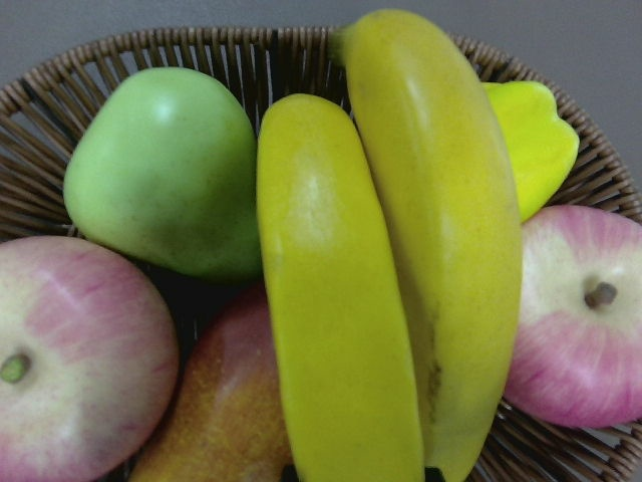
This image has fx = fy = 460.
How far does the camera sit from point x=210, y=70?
It's about 20.1 centimetres away.

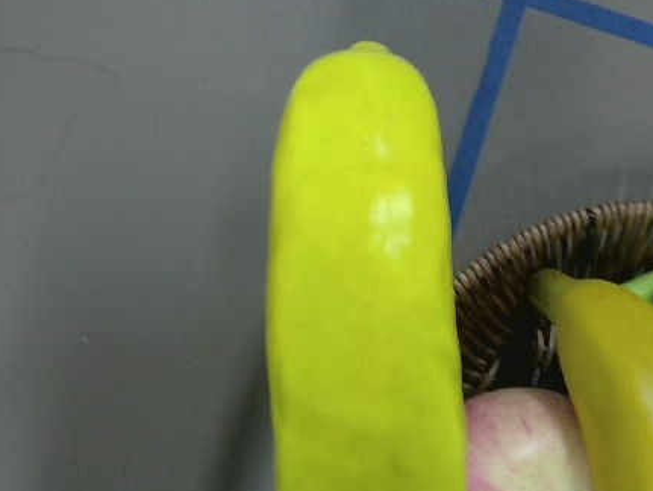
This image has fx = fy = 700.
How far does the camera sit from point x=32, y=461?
It's about 32.9 centimetres away.

